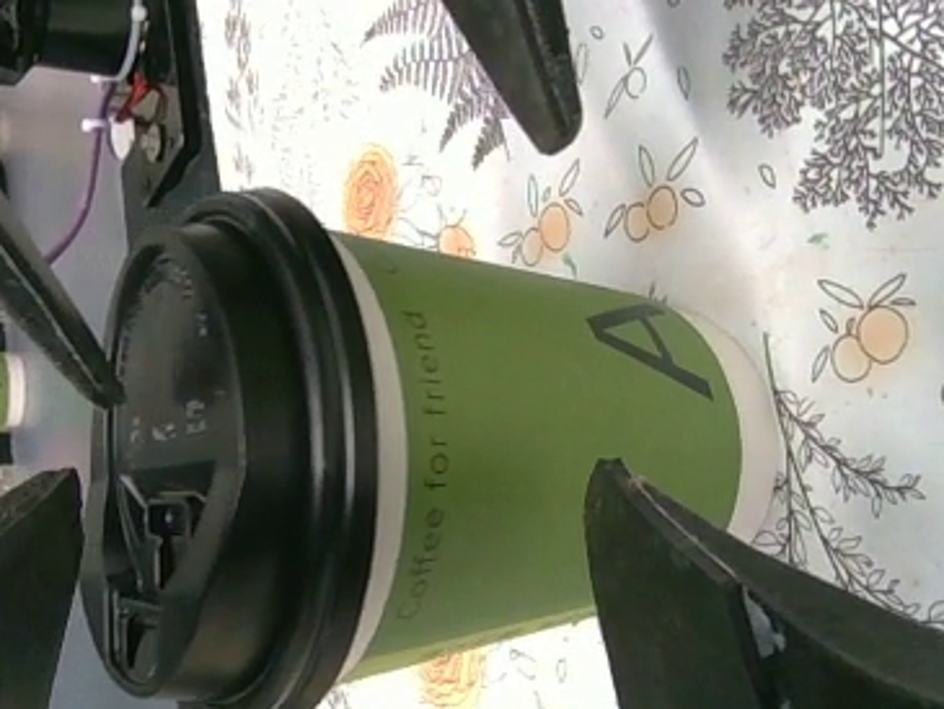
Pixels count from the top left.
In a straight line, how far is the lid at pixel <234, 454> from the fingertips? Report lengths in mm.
17

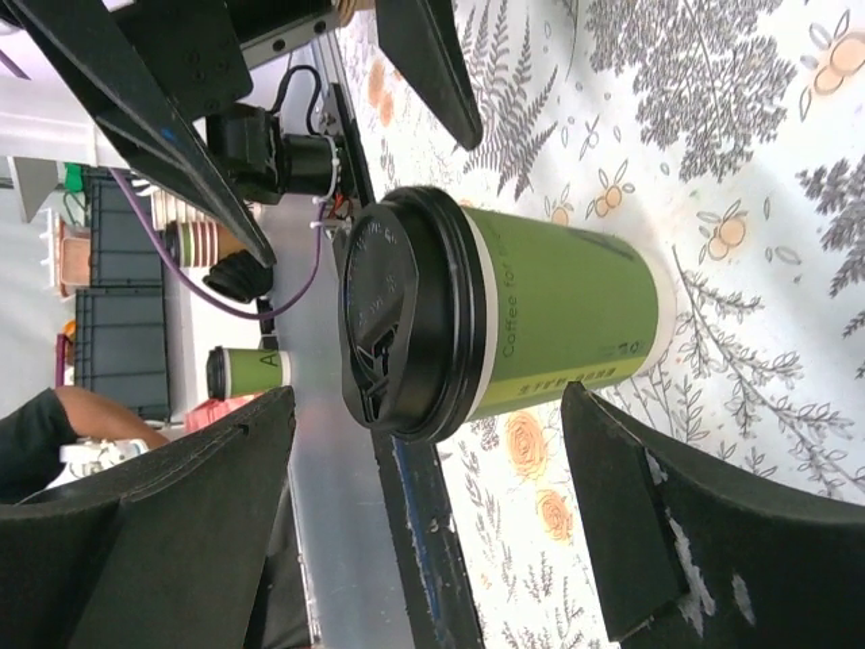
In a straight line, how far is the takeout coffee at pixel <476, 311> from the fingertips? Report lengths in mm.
28

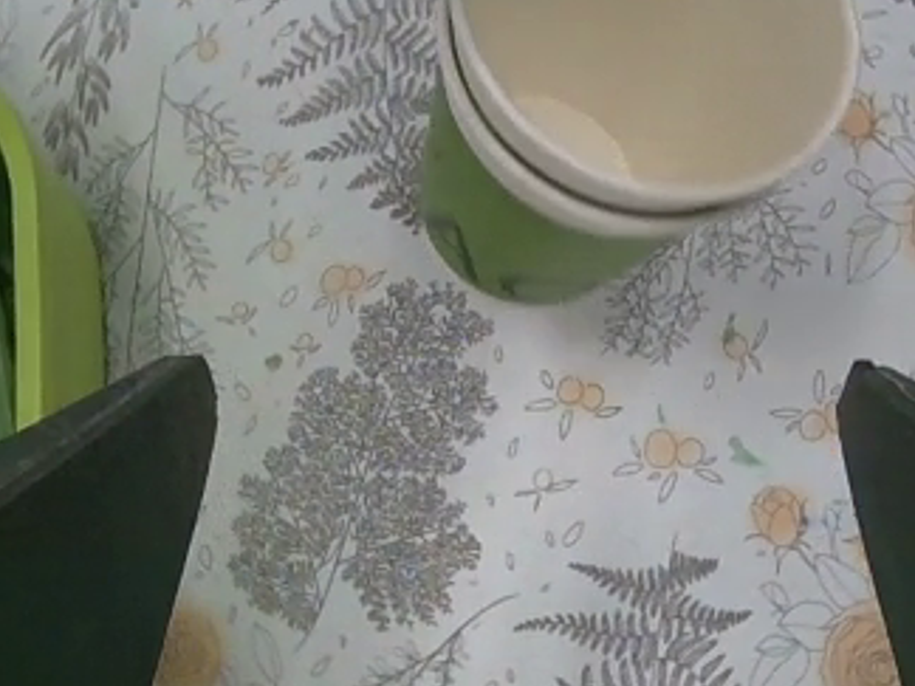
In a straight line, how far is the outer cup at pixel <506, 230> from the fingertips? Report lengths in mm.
116

